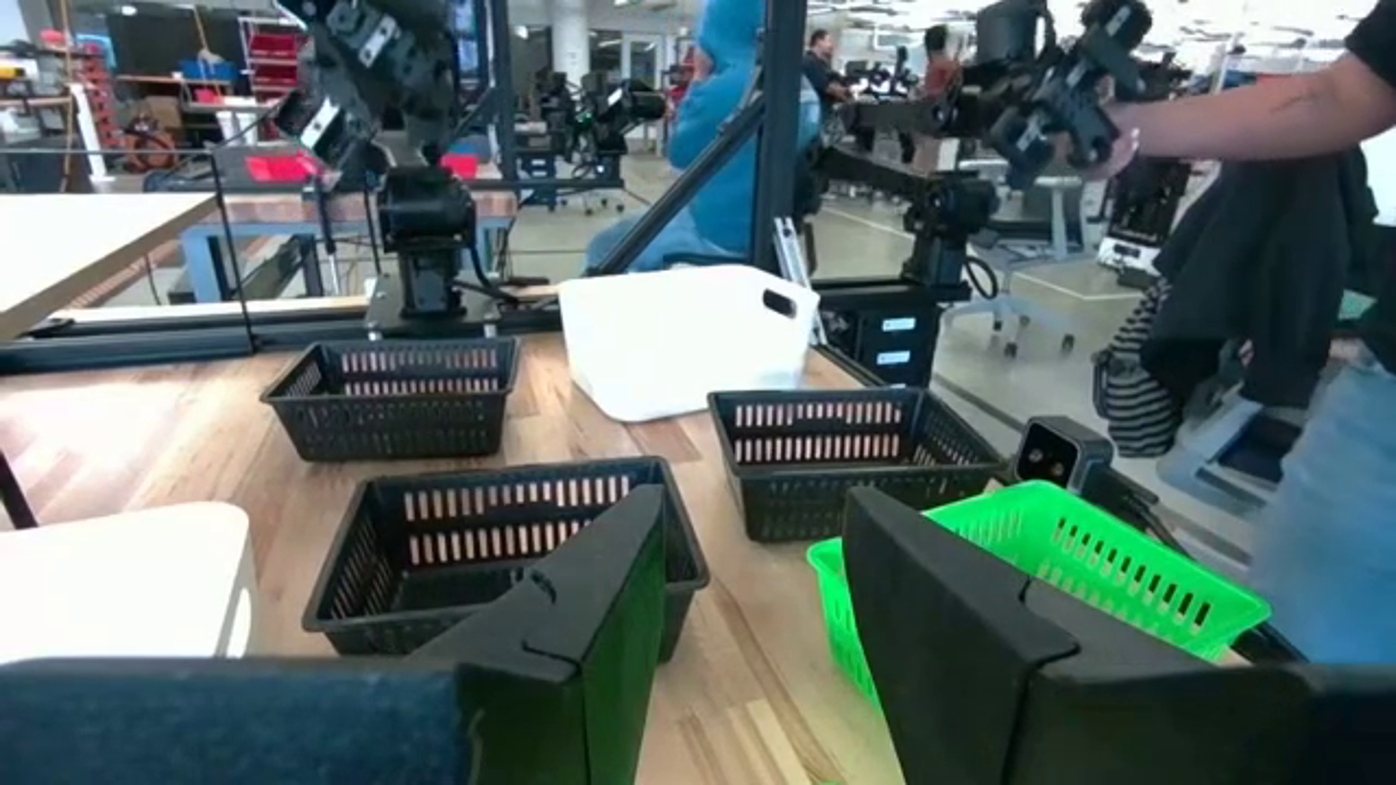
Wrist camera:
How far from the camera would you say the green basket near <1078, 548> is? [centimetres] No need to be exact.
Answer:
35
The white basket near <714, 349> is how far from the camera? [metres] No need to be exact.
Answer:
0.57
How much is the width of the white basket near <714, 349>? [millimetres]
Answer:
205
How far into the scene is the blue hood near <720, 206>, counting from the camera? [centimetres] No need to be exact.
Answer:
84
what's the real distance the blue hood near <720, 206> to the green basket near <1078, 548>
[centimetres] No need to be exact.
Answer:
60
